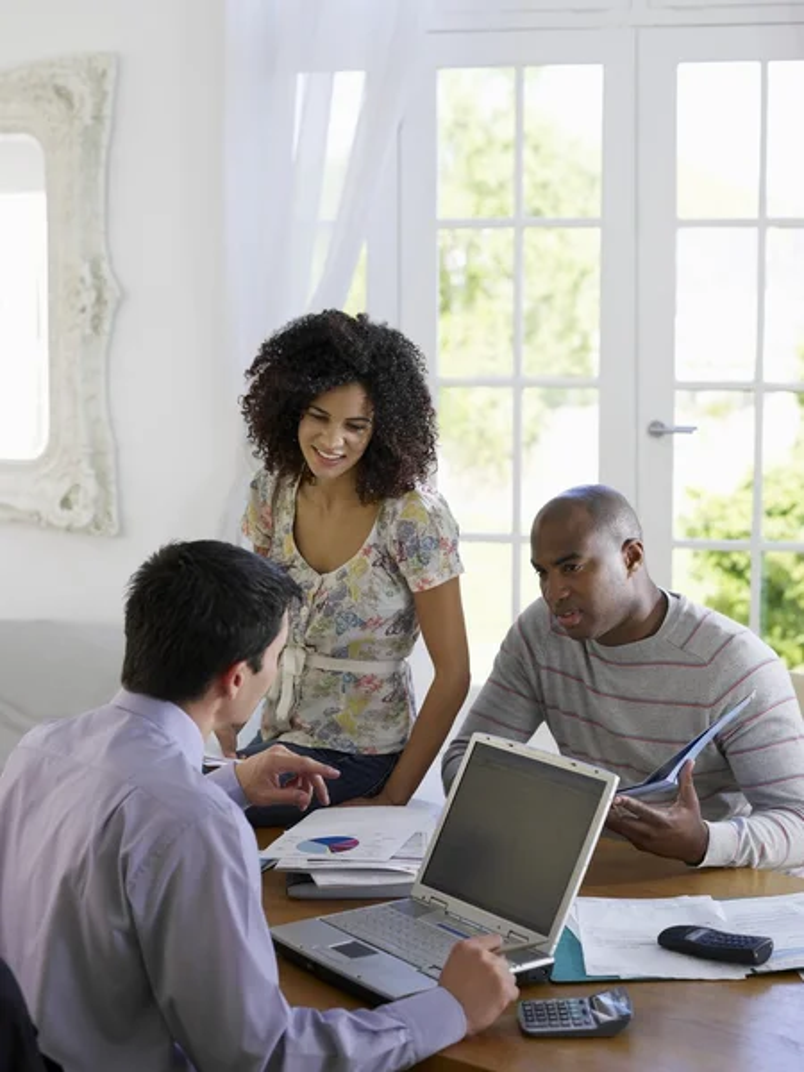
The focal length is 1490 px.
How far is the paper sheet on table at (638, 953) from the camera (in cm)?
170.4
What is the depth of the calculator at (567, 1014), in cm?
147.9
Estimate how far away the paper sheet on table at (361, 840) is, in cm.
195.7
